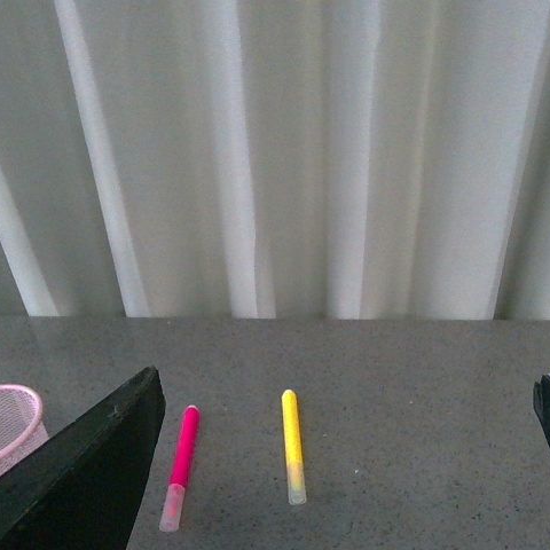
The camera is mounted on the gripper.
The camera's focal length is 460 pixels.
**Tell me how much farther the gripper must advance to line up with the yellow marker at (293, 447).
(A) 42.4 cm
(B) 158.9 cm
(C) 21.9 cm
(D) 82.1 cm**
C

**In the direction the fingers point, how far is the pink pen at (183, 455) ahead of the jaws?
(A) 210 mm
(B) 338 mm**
A

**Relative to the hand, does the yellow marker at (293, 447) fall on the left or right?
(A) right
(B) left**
B

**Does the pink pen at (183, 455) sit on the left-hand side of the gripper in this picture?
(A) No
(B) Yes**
B

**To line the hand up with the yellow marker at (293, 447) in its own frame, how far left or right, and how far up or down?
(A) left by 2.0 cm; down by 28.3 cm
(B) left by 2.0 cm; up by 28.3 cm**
A

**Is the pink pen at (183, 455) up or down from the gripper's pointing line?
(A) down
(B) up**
A

